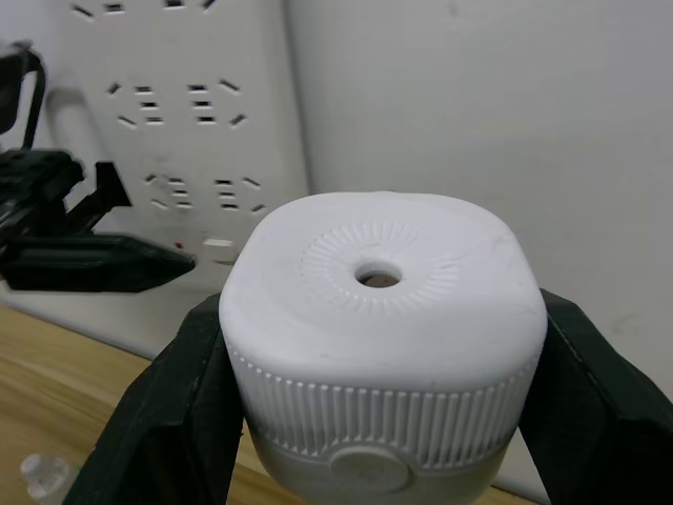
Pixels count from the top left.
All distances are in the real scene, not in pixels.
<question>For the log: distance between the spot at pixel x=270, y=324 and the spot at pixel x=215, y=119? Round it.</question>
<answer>13 centimetres</answer>
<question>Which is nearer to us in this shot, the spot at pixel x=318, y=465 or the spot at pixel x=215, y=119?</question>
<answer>the spot at pixel x=318, y=465</answer>
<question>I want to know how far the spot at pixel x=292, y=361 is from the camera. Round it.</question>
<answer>6 centimetres</answer>
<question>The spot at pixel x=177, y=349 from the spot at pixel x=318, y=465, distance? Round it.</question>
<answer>3 centimetres</answer>
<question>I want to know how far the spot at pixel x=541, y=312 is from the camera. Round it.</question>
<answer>7 centimetres</answer>
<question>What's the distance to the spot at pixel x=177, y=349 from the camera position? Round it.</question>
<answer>7 centimetres</answer>
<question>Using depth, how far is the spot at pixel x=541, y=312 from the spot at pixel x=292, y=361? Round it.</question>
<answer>4 centimetres</answer>
